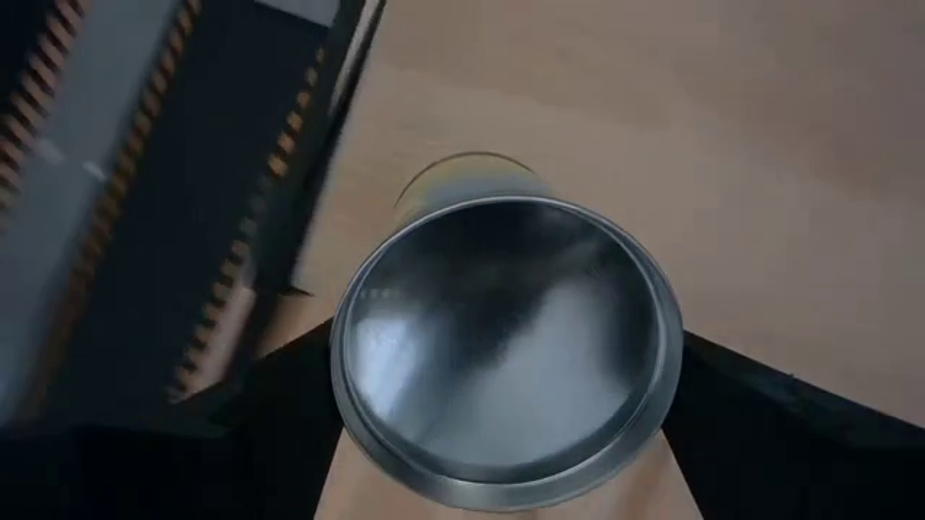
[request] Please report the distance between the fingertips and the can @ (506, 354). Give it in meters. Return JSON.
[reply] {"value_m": 0.014}
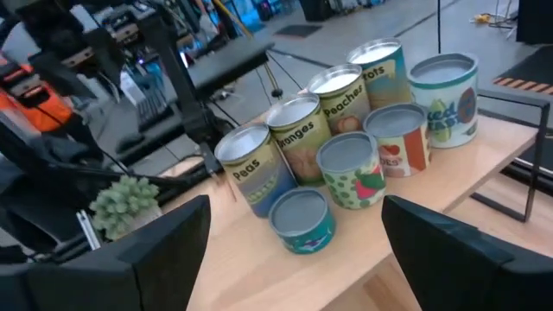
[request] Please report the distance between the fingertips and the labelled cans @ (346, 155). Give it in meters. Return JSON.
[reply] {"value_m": 0.194}
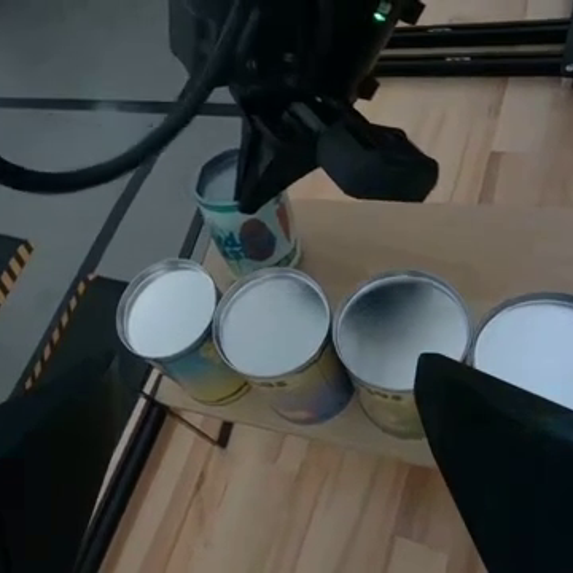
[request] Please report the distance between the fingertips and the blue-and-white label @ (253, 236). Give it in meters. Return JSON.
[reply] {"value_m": 0.263}
